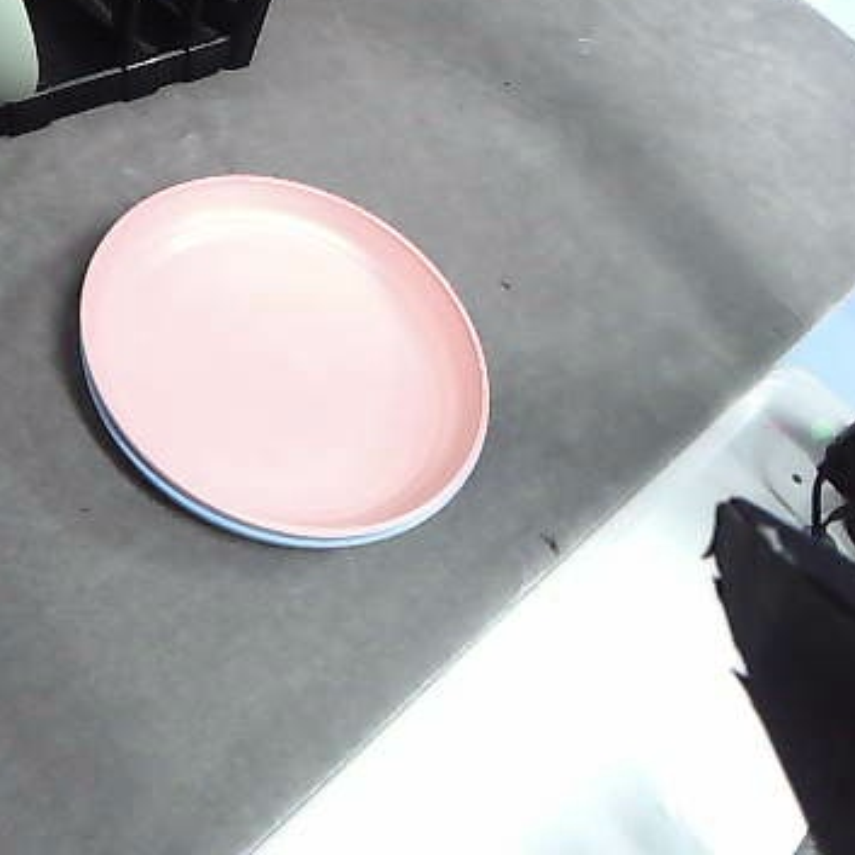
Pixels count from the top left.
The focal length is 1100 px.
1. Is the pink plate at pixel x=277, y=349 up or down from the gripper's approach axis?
down
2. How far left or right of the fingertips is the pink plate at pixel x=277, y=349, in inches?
0.6in to the left
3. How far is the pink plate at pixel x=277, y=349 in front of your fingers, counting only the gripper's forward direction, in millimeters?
392mm
